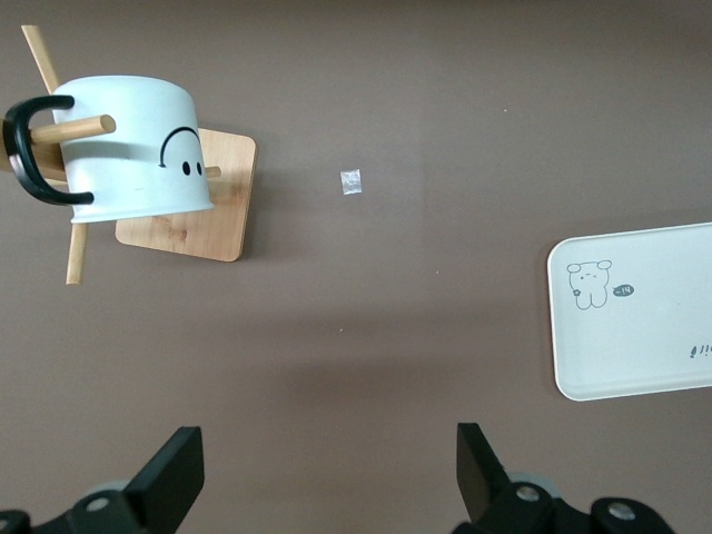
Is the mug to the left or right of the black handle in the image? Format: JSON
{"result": "right"}
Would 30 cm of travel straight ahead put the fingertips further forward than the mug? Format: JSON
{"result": true}
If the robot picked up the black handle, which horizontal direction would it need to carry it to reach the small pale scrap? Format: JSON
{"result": "right"}
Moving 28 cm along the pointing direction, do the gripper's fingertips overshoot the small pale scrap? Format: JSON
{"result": false}
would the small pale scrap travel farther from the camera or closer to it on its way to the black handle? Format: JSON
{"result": "closer"}
